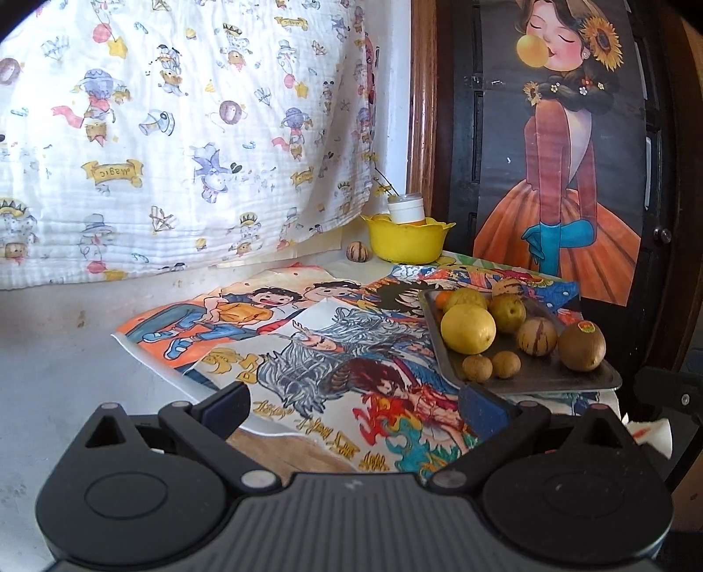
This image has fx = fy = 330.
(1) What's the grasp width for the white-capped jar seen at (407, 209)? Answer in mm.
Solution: 80mm.
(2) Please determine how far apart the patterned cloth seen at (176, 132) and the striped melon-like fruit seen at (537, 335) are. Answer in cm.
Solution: 46.7cm.
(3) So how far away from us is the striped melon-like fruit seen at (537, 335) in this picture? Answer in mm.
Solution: 319mm.
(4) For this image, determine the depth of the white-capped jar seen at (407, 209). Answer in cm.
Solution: 69.4cm.
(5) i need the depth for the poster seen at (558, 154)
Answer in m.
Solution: 0.803m.
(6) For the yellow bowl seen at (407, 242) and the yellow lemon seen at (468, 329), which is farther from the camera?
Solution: The yellow bowl.
